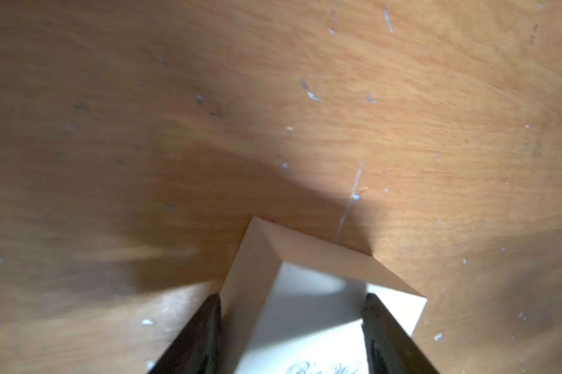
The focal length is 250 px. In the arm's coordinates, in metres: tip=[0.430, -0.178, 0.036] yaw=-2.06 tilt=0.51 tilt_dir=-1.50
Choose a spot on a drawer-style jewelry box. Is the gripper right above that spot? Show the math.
Drawer-style jewelry box: pixel (307, 325)
Going straight down, the gripper lands at: (281, 303)
Gap right in the picture ≈ 0.004 m
Gap up in the picture ≈ 0.000 m
Picture right, in the arm's axes = (cos(yaw), sin(yaw)) = (cos(-2.06), sin(-2.06)) = (-0.470, -0.883)
Picture up, in the arm's axes = (-sin(yaw), cos(yaw)) = (0.883, -0.470)
Move = gap right · picture right + gap up · picture up = 0.004 · (-0.470, -0.883) + 0.000 · (0.883, -0.470) = (-0.002, -0.004) m
Target = tip + move = (0.430, -0.178) + (-0.002, -0.004) = (0.428, -0.182) m
Length of the move = √((-0.002)² + (-0.004)²) = 0.004 m
Lined up (within 0.02 m)? 0.004 < 0.02, so yes
